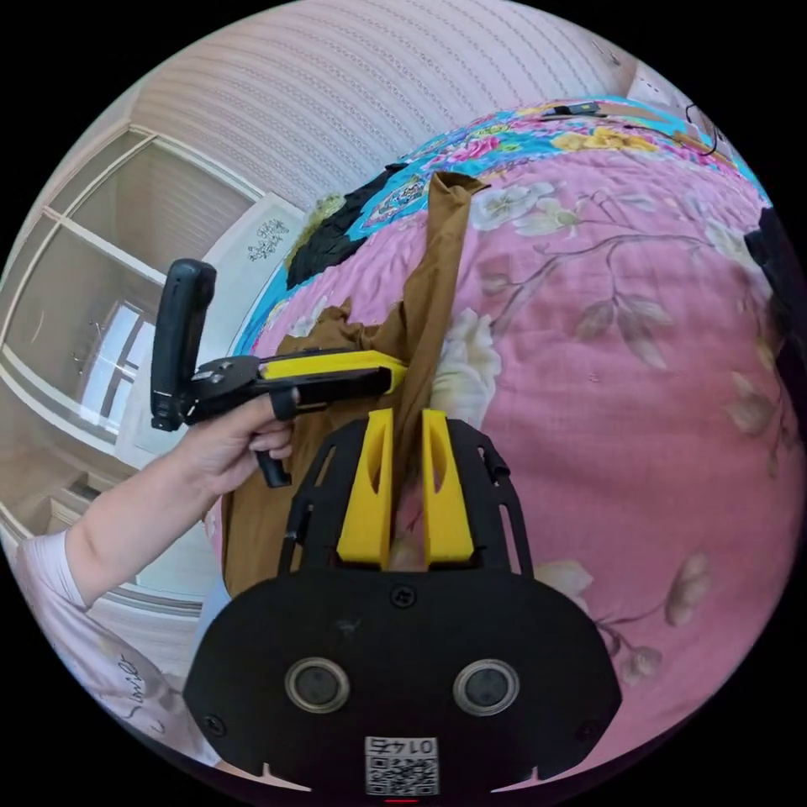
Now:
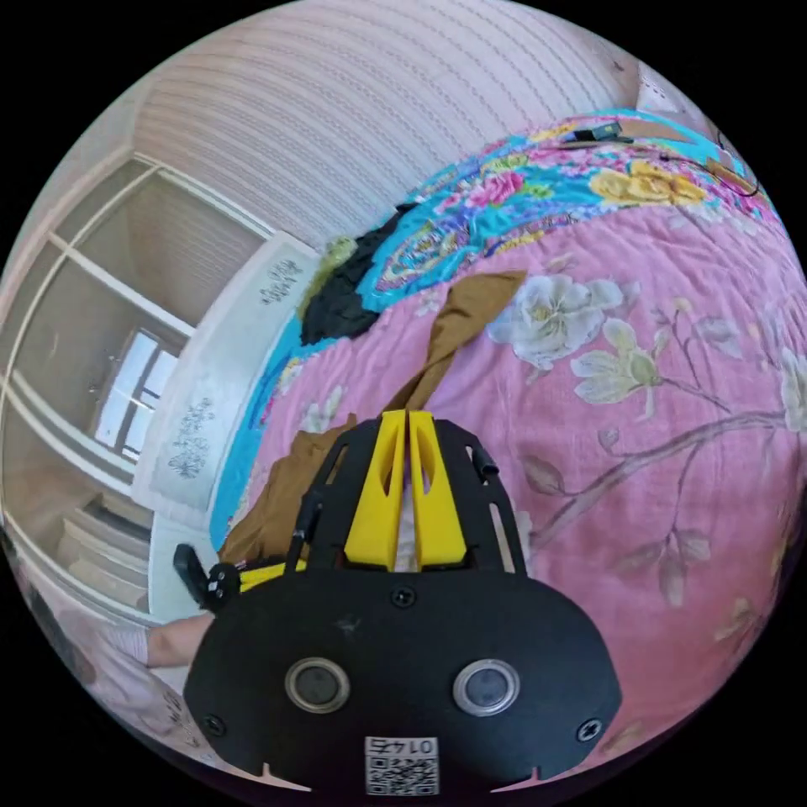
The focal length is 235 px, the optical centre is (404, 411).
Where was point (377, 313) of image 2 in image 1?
[364, 239]
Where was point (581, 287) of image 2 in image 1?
[523, 188]
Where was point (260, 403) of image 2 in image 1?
[245, 349]
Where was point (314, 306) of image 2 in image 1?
[302, 253]
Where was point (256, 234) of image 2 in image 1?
[246, 197]
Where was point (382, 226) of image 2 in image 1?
[372, 181]
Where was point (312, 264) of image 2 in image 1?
[300, 223]
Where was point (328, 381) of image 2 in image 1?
[315, 297]
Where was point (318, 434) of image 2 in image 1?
[303, 336]
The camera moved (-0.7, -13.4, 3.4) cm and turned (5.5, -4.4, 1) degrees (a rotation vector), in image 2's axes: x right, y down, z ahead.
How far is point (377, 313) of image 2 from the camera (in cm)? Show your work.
Same point in image 1: (364, 239)
Lens distortion: too large to triangulate
Depth ≈ 42.0 cm
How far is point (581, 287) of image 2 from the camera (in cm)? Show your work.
Same point in image 1: (523, 188)
Lens distortion: too large to triangulate
Depth ≈ 16.0 cm
